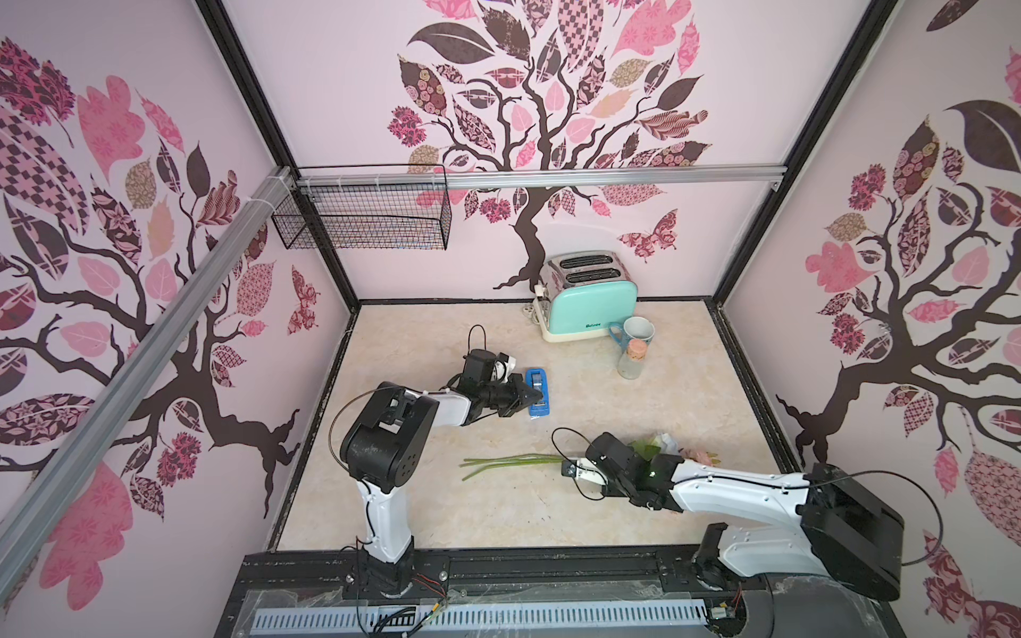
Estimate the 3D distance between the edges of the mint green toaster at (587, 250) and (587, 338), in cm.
24.6
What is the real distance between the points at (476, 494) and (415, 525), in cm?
14.2
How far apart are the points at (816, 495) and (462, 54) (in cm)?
93.7
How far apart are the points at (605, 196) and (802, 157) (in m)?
0.451
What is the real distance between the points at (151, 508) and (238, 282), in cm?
41.5
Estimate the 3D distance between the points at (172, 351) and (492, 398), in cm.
54.8
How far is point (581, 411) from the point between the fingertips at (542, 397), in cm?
12.2
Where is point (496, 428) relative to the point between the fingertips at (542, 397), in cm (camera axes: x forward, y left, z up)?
1.9, 11.2, -8.1
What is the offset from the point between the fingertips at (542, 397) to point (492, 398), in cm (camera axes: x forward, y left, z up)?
-9.4, 11.4, 1.2
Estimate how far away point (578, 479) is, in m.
0.765
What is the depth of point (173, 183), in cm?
62.7
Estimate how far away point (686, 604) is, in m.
0.726
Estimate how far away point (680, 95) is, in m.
0.826
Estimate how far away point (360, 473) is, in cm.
54.9
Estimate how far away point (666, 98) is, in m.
0.831
